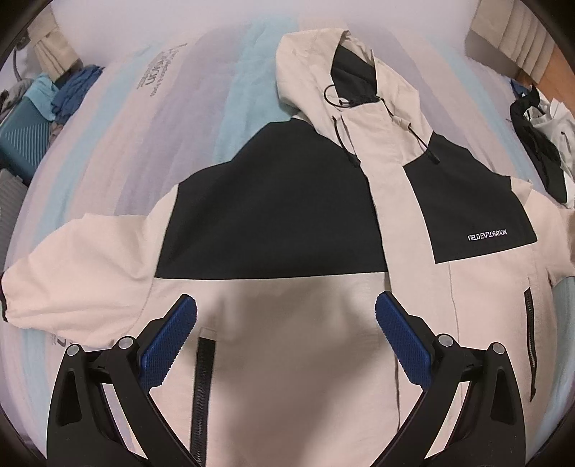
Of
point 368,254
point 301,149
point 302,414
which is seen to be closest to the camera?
point 302,414

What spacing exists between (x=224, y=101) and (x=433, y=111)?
387 millimetres

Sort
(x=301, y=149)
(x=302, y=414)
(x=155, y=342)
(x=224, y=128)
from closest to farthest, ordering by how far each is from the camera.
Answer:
1. (x=155, y=342)
2. (x=302, y=414)
3. (x=301, y=149)
4. (x=224, y=128)

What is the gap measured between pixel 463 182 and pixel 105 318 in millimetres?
439

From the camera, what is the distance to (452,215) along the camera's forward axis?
20.1 cm

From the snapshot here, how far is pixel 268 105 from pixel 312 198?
0.20 meters

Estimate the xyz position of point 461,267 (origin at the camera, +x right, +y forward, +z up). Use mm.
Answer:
(186, 180, -33)

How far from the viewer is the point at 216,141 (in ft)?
0.91

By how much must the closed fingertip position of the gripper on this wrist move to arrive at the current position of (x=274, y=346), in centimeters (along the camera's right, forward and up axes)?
(-1.0, 3.4, -5.5)

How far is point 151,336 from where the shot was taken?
0.07 metres

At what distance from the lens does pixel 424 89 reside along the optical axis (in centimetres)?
33.1

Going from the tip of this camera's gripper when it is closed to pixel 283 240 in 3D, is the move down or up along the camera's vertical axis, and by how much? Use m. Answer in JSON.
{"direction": "up", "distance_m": 0.031}

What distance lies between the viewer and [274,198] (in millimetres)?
208

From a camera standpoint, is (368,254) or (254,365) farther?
(368,254)

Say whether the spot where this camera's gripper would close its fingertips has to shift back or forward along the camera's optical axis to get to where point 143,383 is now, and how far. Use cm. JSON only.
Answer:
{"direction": "back", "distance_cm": 7.8}

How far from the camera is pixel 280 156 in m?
0.22

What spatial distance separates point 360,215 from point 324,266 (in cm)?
6.1

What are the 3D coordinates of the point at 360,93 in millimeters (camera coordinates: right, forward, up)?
(119, 290, 230)

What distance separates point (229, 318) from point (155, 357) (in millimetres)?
110

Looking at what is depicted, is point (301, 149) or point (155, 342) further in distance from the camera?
point (301, 149)

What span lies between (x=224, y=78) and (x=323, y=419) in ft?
1.74

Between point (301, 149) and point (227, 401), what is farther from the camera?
point (301, 149)

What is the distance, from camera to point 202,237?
195 millimetres

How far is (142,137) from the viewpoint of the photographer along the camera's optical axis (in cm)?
29.7

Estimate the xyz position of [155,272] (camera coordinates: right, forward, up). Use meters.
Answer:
(-0.120, 0.178, -0.033)

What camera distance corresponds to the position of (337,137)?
0.24m

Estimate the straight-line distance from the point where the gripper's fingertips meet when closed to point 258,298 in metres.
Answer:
0.06
